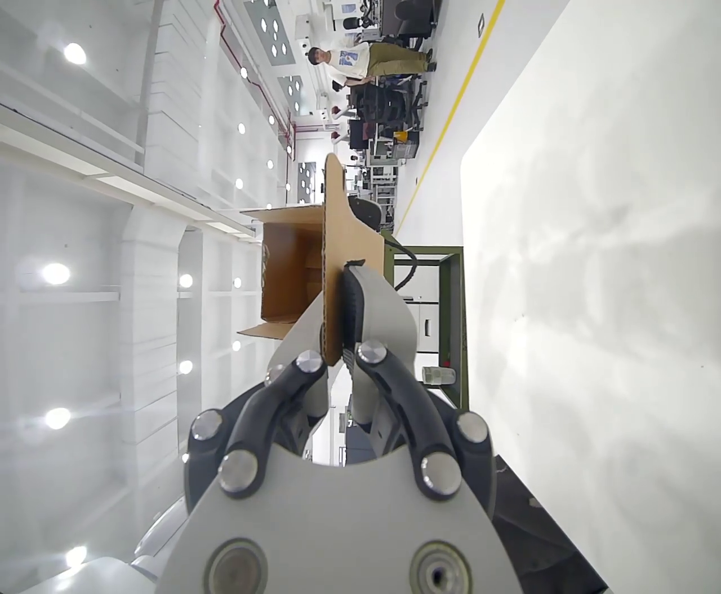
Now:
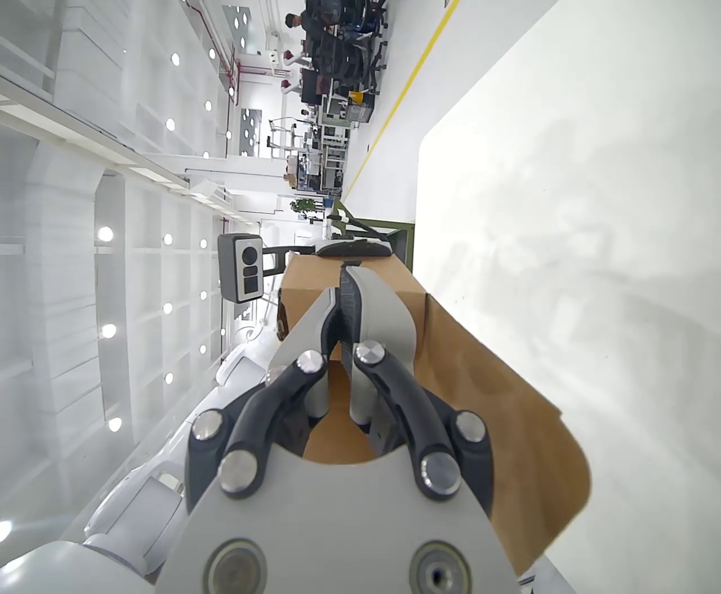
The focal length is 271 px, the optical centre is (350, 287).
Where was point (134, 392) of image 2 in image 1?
hidden
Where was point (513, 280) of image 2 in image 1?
[578, 285]
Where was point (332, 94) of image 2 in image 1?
[378, 137]
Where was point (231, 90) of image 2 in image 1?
[288, 148]
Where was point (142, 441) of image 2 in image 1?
hidden
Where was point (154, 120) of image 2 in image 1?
[226, 181]
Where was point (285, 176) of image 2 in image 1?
hidden
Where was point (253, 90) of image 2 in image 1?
[308, 145]
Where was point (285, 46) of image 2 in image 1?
[333, 103]
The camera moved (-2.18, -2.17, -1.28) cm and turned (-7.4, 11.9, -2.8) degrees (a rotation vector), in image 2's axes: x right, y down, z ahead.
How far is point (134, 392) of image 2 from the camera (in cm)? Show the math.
Match in image 1: hidden, so can't triangulate
Estimated depth ≈ 411.0 cm
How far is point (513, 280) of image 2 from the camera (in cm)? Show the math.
Match in image 1: (578, 285)
Lens distortion: too large to triangulate
Estimated depth ≈ 33.7 cm
